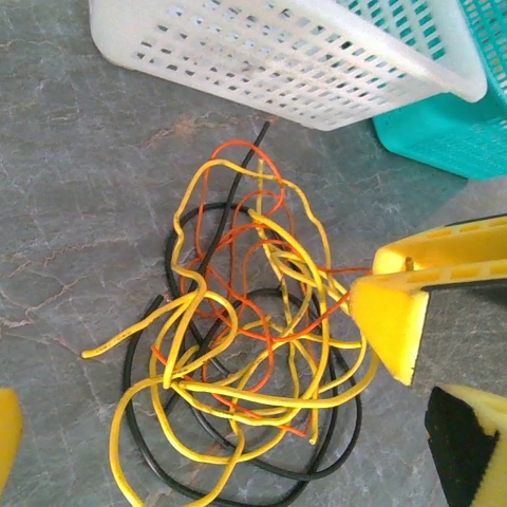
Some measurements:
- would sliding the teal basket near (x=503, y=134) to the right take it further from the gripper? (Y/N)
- Y
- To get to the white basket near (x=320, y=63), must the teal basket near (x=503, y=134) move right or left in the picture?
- left
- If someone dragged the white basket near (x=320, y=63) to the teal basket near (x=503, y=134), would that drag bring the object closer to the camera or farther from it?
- farther
